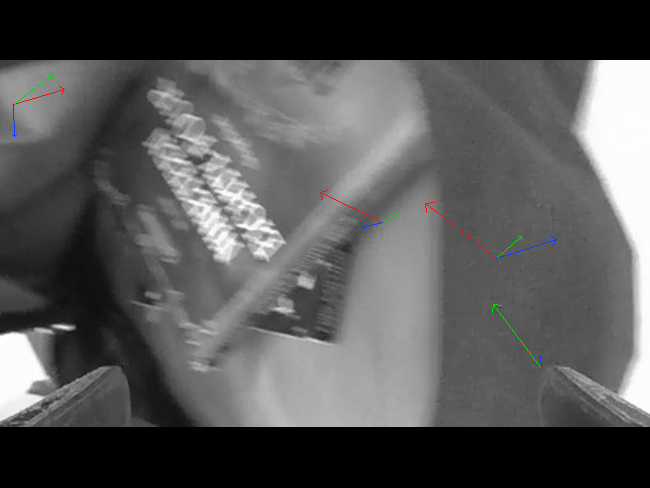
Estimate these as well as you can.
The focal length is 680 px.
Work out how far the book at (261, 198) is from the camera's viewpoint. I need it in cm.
Approx. 33.2cm
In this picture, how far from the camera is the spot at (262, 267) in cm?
Approx. 32.8cm
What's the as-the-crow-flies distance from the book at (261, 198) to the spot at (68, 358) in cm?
Approx. 16.2cm
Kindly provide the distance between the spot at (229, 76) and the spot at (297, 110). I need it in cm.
Approx. 4.8cm
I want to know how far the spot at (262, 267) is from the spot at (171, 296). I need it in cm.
Approx. 6.2cm
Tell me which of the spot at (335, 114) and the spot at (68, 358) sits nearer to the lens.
The spot at (335, 114)
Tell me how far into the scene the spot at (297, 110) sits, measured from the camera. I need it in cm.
Approx. 32.6cm
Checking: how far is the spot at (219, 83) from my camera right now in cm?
Approx. 35.3cm
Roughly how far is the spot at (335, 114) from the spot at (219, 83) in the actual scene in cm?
Approx. 7.3cm
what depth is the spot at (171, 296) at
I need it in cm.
Approx. 35.9cm
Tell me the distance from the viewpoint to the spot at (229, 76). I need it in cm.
Approx. 35.0cm
